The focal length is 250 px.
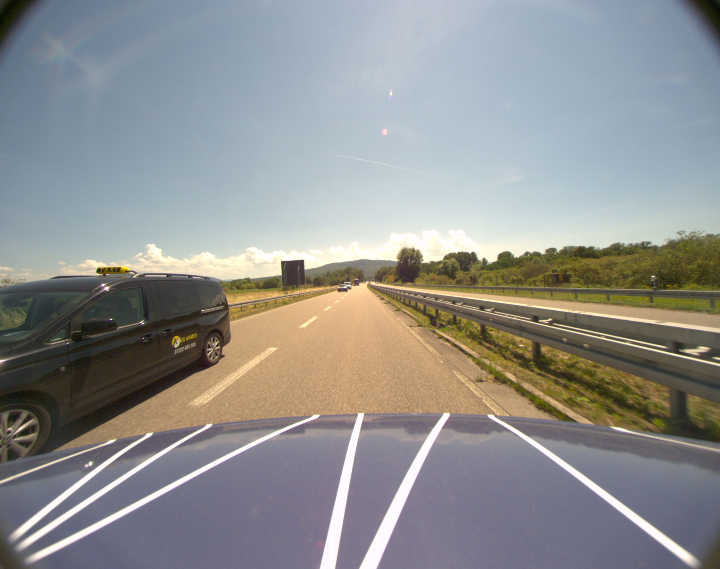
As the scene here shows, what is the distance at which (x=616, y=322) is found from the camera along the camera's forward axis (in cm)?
851

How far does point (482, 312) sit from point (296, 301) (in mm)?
20346

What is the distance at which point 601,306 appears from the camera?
41.2 ft

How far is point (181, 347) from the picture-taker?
4.18 m

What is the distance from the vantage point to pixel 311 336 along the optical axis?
8269 mm

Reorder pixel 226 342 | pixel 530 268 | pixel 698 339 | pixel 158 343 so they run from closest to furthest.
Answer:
1. pixel 158 343
2. pixel 226 342
3. pixel 698 339
4. pixel 530 268

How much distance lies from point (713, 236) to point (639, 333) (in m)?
26.9

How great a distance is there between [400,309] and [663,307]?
11071 mm

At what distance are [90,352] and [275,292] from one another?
25.6 m

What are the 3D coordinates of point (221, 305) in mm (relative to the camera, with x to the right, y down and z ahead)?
(-3119, 413, 5652)

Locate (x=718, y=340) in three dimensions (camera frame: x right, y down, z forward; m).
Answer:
(8.22, 1.23, 5.82)

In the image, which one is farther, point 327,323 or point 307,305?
point 307,305

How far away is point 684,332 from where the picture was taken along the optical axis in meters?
6.81

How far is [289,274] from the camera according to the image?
35621 mm

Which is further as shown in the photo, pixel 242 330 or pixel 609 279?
pixel 609 279

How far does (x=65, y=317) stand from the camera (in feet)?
12.9

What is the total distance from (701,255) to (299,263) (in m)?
41.0

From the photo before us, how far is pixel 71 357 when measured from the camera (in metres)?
2.67

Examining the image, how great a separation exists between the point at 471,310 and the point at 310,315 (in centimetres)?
858

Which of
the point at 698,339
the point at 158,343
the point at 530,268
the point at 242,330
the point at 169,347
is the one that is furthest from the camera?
the point at 530,268

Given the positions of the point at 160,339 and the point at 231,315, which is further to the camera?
the point at 231,315

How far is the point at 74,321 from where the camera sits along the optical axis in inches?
147

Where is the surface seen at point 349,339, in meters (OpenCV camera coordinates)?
(-0.36, 1.56, 7.61)
